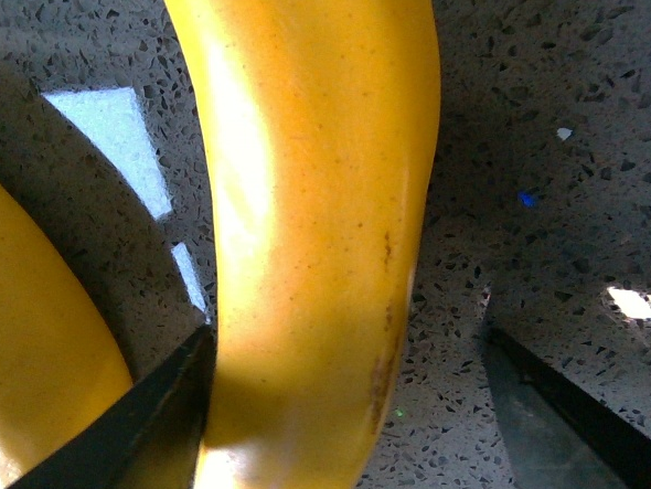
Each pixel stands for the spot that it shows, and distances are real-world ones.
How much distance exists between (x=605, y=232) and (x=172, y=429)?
8.9 centimetres

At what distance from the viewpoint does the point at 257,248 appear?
7.0 centimetres

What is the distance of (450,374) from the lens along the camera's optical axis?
10.6 centimetres

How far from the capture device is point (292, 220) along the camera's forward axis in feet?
0.218

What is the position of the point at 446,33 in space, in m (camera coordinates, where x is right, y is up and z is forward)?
(0.022, 0.039, 0.081)

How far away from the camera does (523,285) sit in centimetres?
9.5

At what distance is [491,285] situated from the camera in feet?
0.316

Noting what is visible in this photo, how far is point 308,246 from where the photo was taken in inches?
2.65

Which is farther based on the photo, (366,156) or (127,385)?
(127,385)

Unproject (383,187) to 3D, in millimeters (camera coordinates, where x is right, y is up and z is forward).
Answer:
(9, 9, 66)

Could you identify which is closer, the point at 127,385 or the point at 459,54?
the point at 459,54

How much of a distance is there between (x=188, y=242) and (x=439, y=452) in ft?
0.277

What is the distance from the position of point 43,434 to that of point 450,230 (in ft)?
0.334

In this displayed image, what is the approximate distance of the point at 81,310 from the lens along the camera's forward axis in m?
0.107

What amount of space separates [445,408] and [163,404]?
2.75 inches

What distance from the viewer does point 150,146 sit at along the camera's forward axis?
0.101m

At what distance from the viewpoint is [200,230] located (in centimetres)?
10.6

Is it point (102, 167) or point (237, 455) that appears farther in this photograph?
point (102, 167)

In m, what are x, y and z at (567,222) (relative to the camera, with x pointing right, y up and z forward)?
(0.048, 0.004, 0.088)

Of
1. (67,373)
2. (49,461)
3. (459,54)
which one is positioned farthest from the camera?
(67,373)

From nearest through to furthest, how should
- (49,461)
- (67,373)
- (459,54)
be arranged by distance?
(49,461) → (459,54) → (67,373)

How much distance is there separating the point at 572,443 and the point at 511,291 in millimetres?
32

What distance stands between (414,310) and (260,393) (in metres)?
0.042
